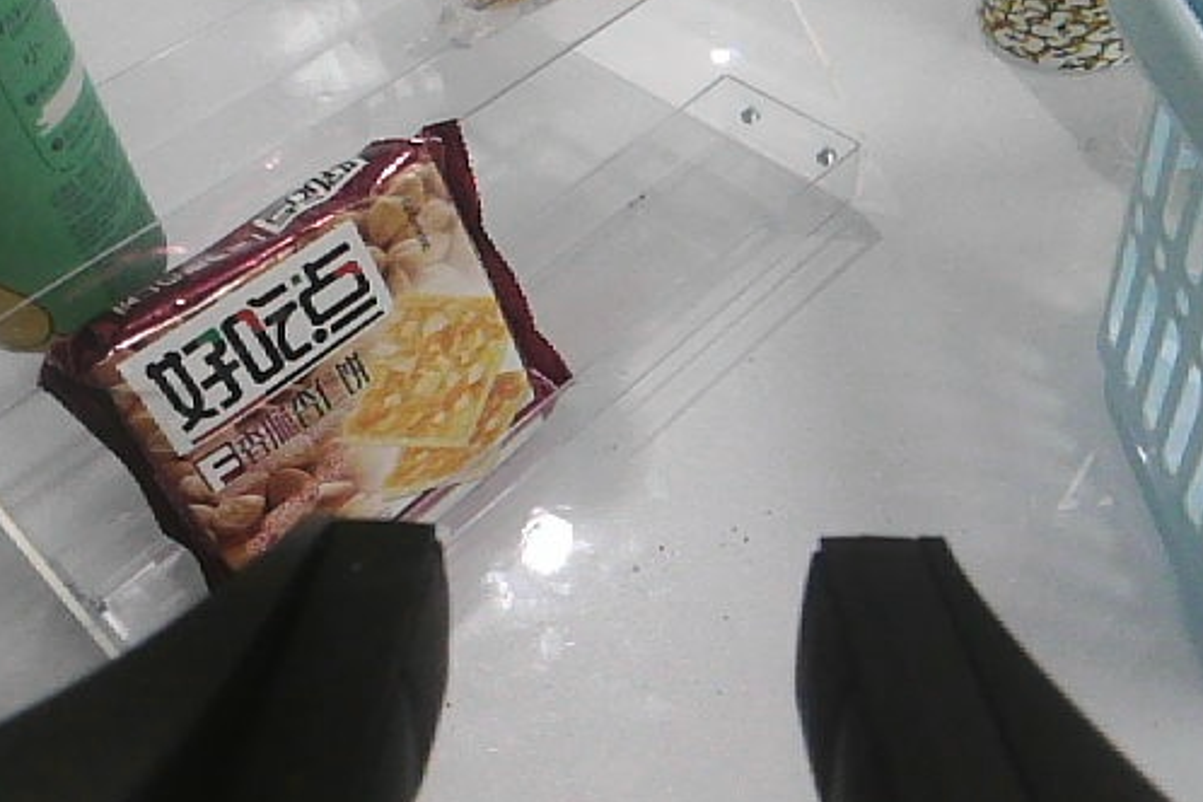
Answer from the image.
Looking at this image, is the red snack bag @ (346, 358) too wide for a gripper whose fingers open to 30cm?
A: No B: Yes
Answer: A
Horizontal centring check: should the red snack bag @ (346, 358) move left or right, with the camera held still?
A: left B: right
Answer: B
